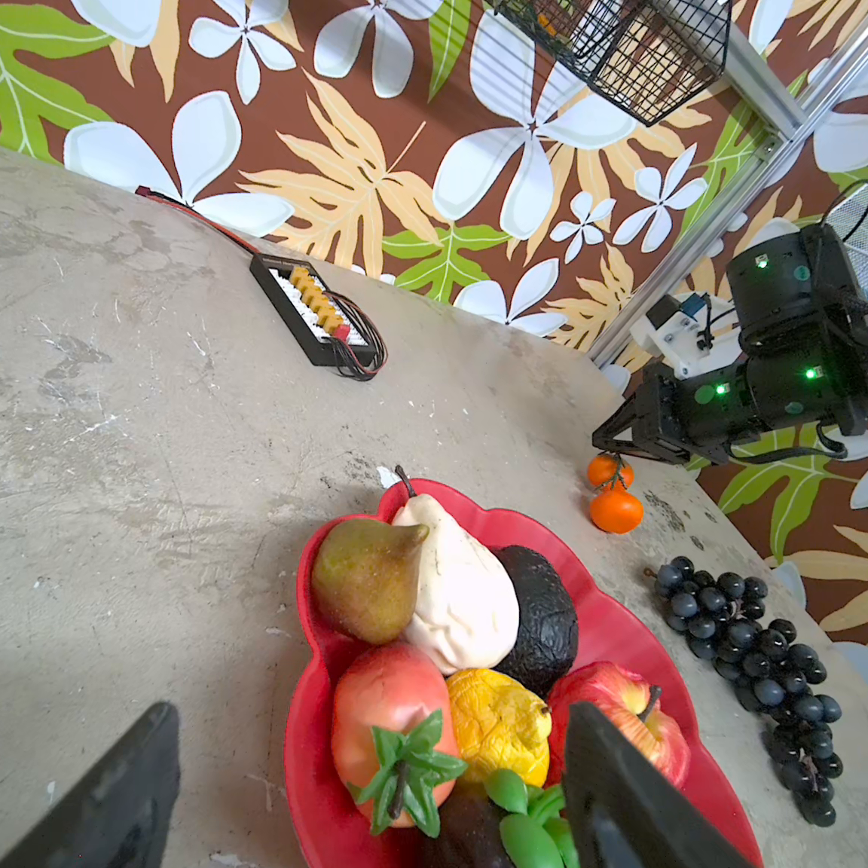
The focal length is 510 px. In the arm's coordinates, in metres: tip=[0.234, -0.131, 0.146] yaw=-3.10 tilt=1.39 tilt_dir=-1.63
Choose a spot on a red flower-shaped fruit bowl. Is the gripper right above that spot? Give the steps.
Red flower-shaped fruit bowl: at (317, 781)
Going straight down, the gripper lands: below the picture
Gap right in the picture ≈ 0.033 m
Gap up in the picture ≈ 0.034 m
Picture right, in the arm's axes = (cos(yaw), sin(yaw)) = (cos(-3.10), sin(-3.10)) = (-0.999, -0.042)
Picture up, in the arm's axes = (-sin(yaw), cos(yaw)) = (0.042, -0.999)
Move = gap right × picture right + gap up × picture up = 0.033 × (-0.999, -0.042) + 0.034 × (0.042, -0.999) = (-0.032, -0.035) m
Goal = tip + move = (0.234, -0.131) + (-0.032, -0.035) = (0.202, -0.166) m
Length of the move = √((-0.032)² + (-0.035)²) = 0.047 m
Lined up (within 0.02 m)? 0.047 ≥ 0.02, so no
